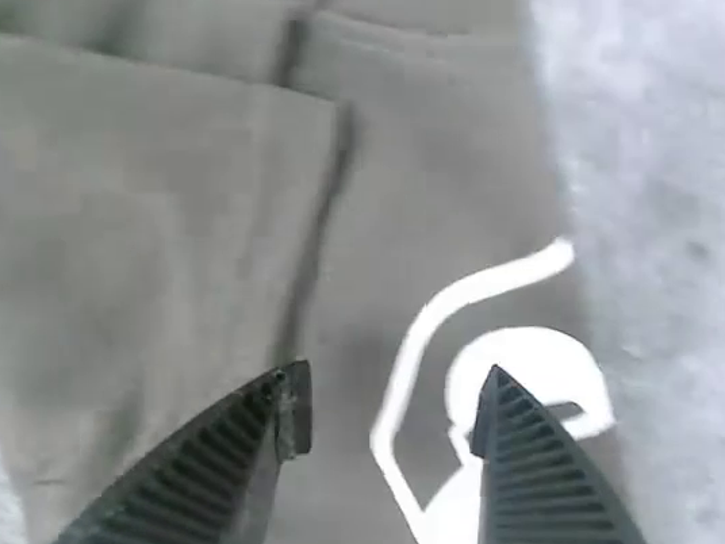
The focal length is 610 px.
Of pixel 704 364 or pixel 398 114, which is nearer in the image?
pixel 398 114

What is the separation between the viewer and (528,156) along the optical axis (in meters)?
0.143

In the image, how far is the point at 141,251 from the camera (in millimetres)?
133

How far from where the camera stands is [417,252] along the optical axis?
14.6 cm

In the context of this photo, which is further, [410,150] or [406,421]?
[406,421]

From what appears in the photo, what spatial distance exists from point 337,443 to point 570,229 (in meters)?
0.080

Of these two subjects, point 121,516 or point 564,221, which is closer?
point 121,516

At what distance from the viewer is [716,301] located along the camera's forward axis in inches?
6.26

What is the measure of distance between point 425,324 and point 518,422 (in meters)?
0.046

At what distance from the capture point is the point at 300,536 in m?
0.166

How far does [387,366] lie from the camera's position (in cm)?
15.4

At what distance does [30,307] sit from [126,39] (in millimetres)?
64

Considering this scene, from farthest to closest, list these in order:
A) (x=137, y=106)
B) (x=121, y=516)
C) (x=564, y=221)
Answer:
(x=564, y=221) → (x=137, y=106) → (x=121, y=516)

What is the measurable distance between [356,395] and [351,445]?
0.048ft

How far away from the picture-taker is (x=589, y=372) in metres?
0.161

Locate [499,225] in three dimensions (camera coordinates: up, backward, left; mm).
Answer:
(11, -147, -33)

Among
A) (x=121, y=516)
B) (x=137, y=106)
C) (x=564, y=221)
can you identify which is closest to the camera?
(x=121, y=516)

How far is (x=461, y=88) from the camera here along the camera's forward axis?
136 millimetres

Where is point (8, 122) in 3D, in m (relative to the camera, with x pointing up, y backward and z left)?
(0.030, -0.122, 0.071)

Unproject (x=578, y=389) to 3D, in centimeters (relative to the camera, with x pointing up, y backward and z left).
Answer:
(-3.1, -16.2, -5.7)

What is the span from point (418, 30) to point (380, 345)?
7.3cm

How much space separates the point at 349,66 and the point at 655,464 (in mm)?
136

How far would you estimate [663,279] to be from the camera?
0.511 ft
